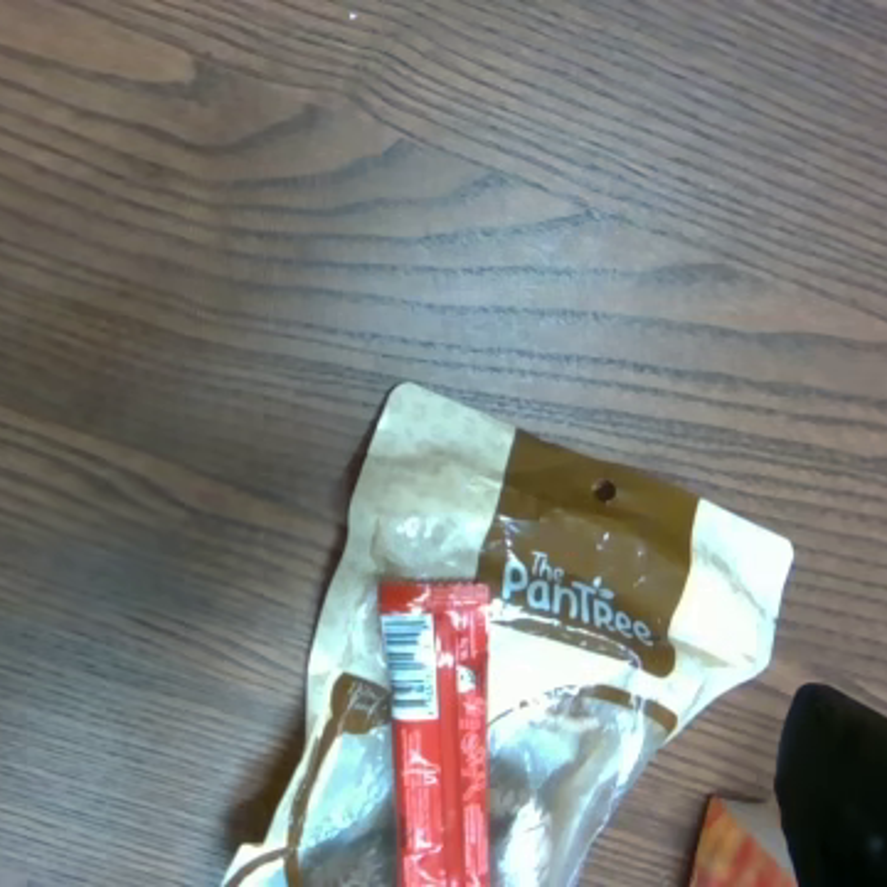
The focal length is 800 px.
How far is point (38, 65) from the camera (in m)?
0.24
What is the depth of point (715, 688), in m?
0.27
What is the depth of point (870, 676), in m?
0.29
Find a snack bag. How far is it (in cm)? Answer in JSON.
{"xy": [629, 575], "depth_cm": 25.7}
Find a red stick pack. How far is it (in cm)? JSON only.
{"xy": [432, 612], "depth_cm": 24.4}
